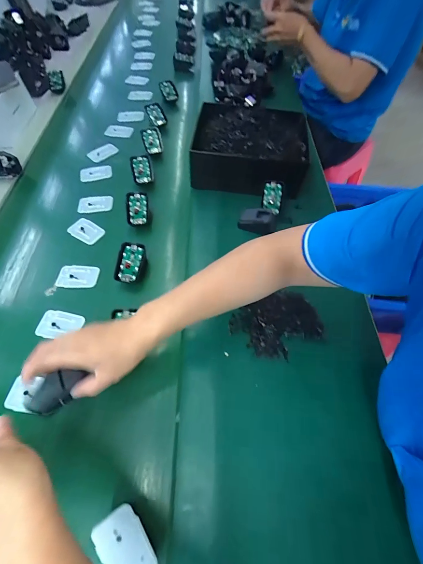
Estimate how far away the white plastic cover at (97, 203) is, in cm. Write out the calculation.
Edge pixels: (77, 206), (113, 203)
Physical size ≈ 7.5 cm
Size in the image = sqrt((113 - 77)^2 + (206 - 203)^2) = 36 px
Focal length ≈ 270 px
Depth = focal length * physical size / size in the image = 270 * 7.5 / 36 = 56.2 cm
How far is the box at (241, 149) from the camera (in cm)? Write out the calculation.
Edge pixels: (189, 151), (308, 151)
Physical size ≈ 25.7 cm
Size in the image = 308 - 189 = 119 px
Depth = focal length * physical size / size in the image = 270 * 25.7 / 119 = 58.3 cm
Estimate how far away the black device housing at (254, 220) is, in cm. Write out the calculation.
Edge pixels: (237, 222), (276, 222)
Physical size ≈ 7.4 cm
Size in the image = 276 - 237 = 39 px
Depth = focal length * physical size / size in the image = 270 * 7.4 / 39 = 51.2 cm
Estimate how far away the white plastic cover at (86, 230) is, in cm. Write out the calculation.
Edge pixels: (73, 223), (98, 240)
Physical size ≈ 6.0 cm
Size in the image = sqrt((98 - 73)^2 + (240 - 223)^2) = 30 px
Depth = focal length * physical size / size in the image = 270 * 6.0 / 30 = 54.0 cm
